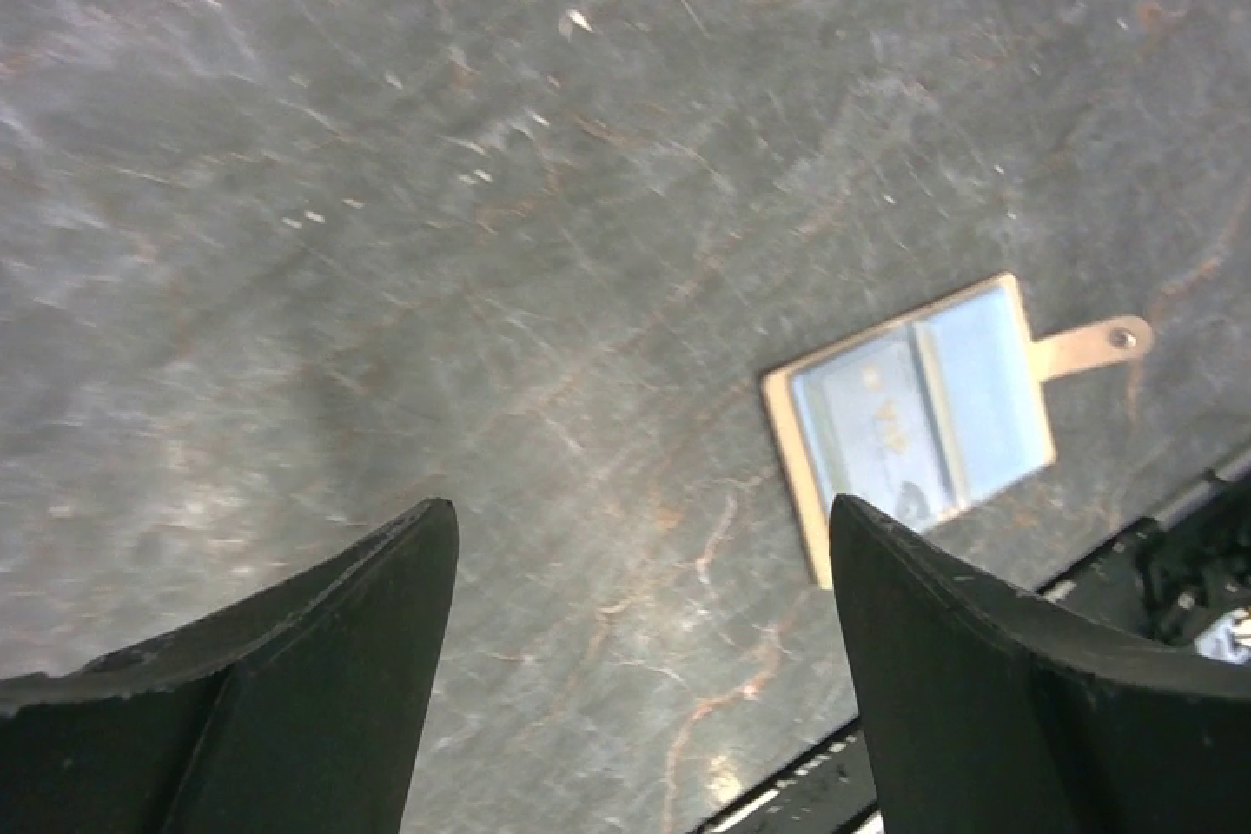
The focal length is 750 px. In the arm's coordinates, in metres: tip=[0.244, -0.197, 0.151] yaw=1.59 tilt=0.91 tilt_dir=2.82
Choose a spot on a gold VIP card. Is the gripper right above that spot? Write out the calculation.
Gold VIP card: at (911, 426)
Where the gripper would land: (489, 455)
Offset right in the picture ≈ 0.195 m
Offset up in the picture ≈ 0.005 m
Picture right, in the arm's axes = (cos(yaw), sin(yaw)) = (cos(1.59), sin(1.59)) = (-0.019, 1.000)
Picture up, in the arm's axes = (-sin(yaw), cos(yaw)) = (-1.000, -0.019)
Move = offset right × picture right + offset up × picture up = 0.195 × (-0.019, 1.000) + 0.005 × (-1.000, -0.019) = (-0.009, 0.195) m
New position = tip + move = (0.244, -0.197) + (-0.009, 0.195) = (0.235, -0.002) m
Length of the move = √((-0.009)² + 0.195²) = 0.195 m
Lined up (within 0.02 m)? 0.195 ≥ 0.02, so no
